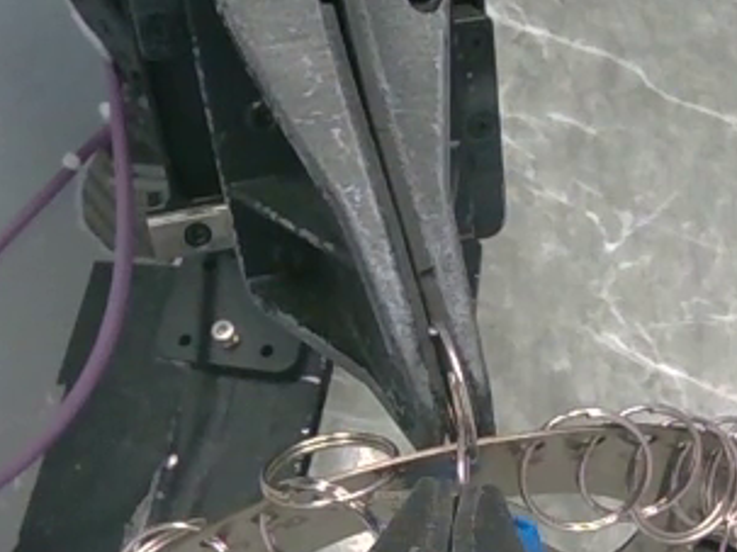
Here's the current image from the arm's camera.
* **nearer to lens (pixel (555, 319) / pixel (32, 44)):** pixel (555, 319)
* **closest to lens, pixel (492, 297) or pixel (385, 300):** pixel (385, 300)
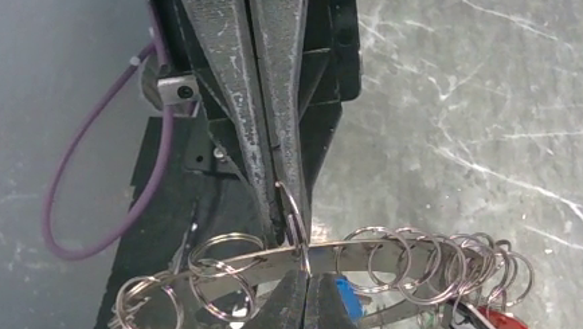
* **nearer to lens (pixel (548, 169) / pixel (114, 20)):** pixel (548, 169)
* **closest to lens, pixel (12, 190) or pixel (242, 8):** pixel (242, 8)
